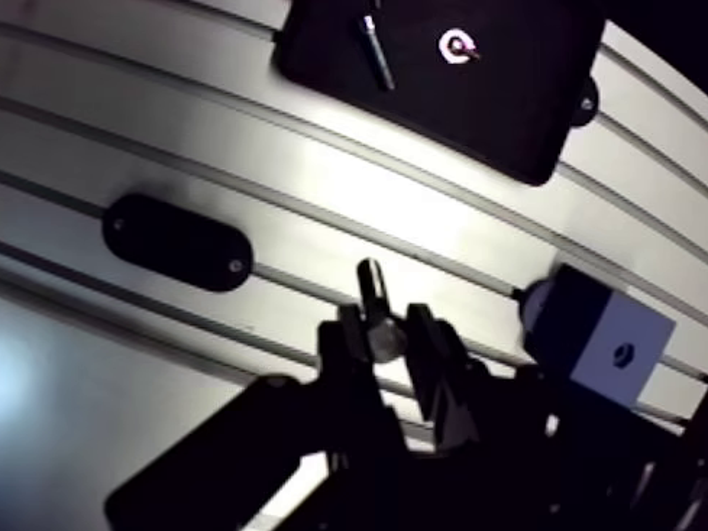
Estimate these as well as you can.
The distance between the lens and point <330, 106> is 13.7 in.
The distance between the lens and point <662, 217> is 16.3 in.
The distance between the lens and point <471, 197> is 15.3 in.
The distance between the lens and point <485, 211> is 15.3 in.
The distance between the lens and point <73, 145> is 12.9 in.
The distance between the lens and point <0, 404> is 13.8 in.
